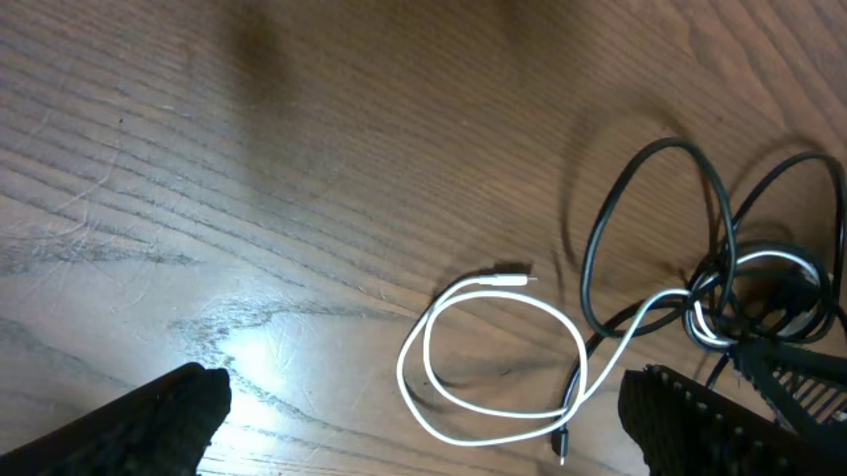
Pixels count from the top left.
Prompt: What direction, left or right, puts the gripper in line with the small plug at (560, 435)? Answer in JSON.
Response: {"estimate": "right"}

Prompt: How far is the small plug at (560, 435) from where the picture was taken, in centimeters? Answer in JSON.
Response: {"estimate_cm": 28}

